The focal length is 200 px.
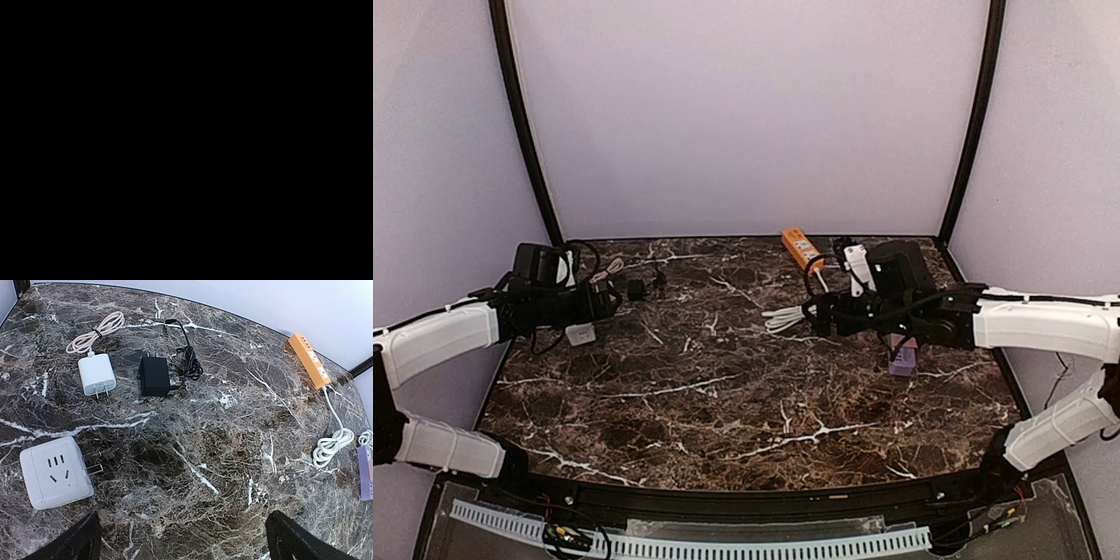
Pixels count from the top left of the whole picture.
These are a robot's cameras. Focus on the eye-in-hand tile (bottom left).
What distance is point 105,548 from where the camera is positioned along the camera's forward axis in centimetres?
17.9

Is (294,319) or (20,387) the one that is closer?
(20,387)

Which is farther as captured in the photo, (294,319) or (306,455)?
(294,319)

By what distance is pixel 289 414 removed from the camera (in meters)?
0.351

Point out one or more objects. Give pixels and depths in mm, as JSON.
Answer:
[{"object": "black adapter", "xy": [153, 376], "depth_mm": 250}, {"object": "white USB charger", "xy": [96, 374], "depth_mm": 222}, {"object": "white cube adapter", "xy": [55, 472], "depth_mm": 144}]

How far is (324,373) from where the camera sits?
42.3cm

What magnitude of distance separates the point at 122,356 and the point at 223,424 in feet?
0.585

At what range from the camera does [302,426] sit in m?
0.354

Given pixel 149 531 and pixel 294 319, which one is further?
pixel 294 319

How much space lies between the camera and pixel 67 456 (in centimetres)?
15.3

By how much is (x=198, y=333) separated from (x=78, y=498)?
0.327m

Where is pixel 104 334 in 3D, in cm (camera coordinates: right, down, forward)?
(-11.4, -12.9, 26.4)

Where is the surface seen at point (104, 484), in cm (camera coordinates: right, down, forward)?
(-8.7, 7.1, 20.6)

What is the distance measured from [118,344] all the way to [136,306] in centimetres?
10.9

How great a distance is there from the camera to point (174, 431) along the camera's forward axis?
0.848 feet

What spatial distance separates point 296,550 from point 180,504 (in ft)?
0.582

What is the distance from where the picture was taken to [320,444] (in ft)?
1.057

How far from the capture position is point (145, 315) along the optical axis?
12.73 inches
